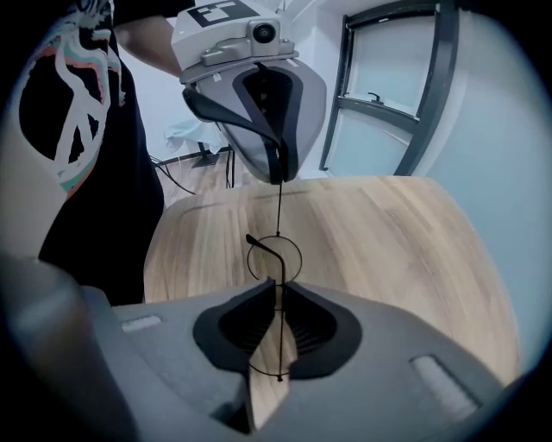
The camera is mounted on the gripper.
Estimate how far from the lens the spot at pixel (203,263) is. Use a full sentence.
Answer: The distance from the camera to the spot at pixel (203,263) is 0.121 m.
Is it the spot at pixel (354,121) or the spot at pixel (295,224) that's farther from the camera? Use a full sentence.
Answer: Of the spot at pixel (354,121) and the spot at pixel (295,224), the more remote from the camera is the spot at pixel (354,121).
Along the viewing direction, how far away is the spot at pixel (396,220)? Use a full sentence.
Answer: The spot at pixel (396,220) lies at roughly 0.167 m from the camera.
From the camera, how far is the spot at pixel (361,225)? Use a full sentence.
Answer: The camera sees the spot at pixel (361,225) at a depth of 0.160 m.
